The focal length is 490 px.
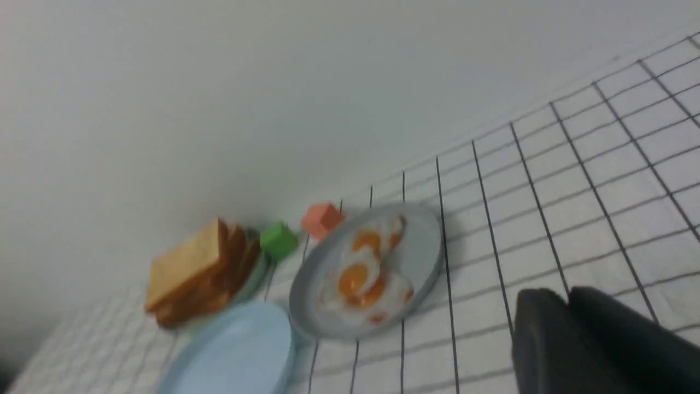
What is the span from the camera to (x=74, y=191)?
73.1 centimetres

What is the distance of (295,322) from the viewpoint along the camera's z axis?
19.84 inches

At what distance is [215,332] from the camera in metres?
0.592

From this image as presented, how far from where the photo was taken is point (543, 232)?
43.5cm

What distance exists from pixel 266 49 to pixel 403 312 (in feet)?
1.087

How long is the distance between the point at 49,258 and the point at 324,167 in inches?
20.31

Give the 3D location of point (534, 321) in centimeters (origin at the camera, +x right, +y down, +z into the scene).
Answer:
(3.3, 2.2, 9.5)

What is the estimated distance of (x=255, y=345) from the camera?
1.770ft

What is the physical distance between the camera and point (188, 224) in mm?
758

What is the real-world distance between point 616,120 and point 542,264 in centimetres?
17.6

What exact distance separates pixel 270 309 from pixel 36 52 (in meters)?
0.415

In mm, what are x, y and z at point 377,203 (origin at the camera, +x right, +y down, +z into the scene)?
(21, -3, 614)

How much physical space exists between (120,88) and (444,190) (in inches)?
16.37

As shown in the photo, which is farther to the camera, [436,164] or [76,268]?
[76,268]

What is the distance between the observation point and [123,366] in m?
0.665

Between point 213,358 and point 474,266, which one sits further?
point 213,358

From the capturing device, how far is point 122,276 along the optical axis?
842mm

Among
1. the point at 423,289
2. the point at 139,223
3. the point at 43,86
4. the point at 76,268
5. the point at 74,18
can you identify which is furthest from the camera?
the point at 76,268

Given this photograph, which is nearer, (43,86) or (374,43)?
(374,43)

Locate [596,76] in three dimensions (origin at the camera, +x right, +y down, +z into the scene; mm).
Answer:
(258, -142, 545)

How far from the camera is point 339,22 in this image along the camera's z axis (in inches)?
21.13

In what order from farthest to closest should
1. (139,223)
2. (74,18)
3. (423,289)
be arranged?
(139,223) → (74,18) → (423,289)

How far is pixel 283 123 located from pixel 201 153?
0.420 feet
